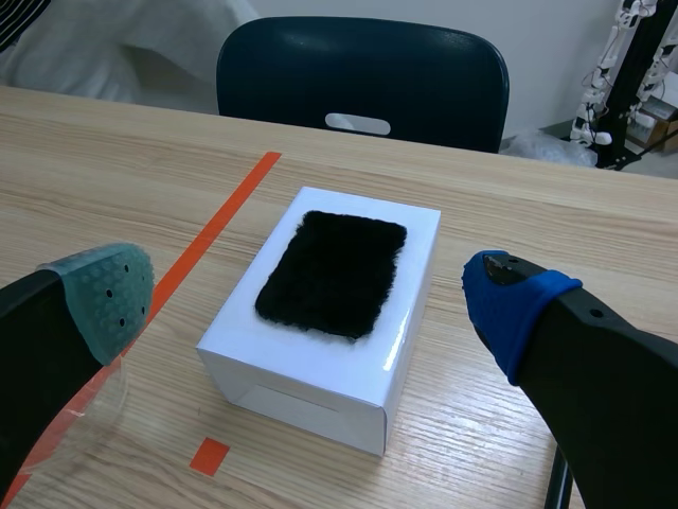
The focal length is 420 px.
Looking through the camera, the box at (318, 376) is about 21.8cm away.
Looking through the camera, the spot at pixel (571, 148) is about 156.1cm away.
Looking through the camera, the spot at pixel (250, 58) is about 61.6cm away.
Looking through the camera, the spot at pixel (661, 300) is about 32.9cm away.
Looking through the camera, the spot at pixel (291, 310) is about 24.2cm away.
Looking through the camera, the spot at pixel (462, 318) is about 32.9cm away.
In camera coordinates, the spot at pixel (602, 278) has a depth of 34.8cm.
